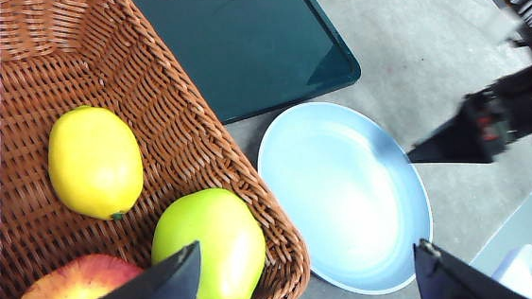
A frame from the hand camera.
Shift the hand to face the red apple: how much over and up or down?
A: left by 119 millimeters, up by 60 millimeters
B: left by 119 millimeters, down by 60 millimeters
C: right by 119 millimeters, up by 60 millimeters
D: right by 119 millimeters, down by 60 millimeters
B: left by 119 millimeters, down by 60 millimeters
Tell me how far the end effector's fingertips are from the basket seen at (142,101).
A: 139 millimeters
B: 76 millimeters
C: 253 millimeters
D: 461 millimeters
C: 253 millimeters
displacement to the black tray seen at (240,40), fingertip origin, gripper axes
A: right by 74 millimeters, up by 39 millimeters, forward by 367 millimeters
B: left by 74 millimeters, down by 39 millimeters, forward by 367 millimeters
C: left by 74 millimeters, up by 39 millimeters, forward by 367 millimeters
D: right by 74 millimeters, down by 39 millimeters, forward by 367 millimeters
C: left by 74 millimeters, up by 39 millimeters, forward by 367 millimeters
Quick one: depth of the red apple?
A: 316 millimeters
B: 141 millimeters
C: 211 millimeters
C: 211 millimeters
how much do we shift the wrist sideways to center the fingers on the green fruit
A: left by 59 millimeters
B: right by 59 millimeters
A: left by 59 millimeters
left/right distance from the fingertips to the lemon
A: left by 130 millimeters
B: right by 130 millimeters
A: left by 130 millimeters
